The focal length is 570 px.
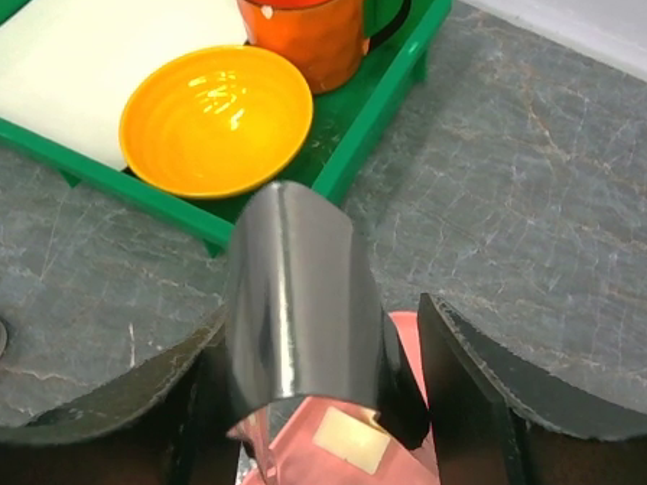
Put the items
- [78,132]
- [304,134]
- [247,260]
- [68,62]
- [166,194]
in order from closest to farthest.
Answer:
1. [247,260]
2. [166,194]
3. [304,134]
4. [78,132]
5. [68,62]

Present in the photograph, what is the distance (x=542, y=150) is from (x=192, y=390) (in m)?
0.356

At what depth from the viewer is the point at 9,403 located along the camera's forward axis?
1.117ft

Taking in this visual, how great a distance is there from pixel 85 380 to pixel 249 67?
0.744 feet

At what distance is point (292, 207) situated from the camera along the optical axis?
117 mm

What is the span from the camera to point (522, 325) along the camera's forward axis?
0.331 m

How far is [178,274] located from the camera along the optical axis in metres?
0.371

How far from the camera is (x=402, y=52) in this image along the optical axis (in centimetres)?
36.0

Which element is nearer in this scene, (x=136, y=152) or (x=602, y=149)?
(x=136, y=152)

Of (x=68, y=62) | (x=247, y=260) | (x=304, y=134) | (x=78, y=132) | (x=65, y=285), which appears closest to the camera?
(x=247, y=260)

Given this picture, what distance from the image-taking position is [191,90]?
0.390 metres

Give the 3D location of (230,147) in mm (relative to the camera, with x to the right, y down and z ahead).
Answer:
(-62, -64, 382)

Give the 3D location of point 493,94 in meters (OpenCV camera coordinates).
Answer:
(0.128, -0.112, 0.418)

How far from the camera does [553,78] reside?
420 mm

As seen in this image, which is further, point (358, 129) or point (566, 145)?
point (566, 145)

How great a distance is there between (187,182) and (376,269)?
0.434ft

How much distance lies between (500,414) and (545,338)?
0.272 metres

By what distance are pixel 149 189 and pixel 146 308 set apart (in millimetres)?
79

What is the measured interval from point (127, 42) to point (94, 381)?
0.278 meters

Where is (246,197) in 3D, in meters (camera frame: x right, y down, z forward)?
(-0.051, -0.030, 0.374)

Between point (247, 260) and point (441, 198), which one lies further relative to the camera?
point (441, 198)

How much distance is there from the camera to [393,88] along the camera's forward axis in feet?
1.140

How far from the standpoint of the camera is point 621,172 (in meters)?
0.374
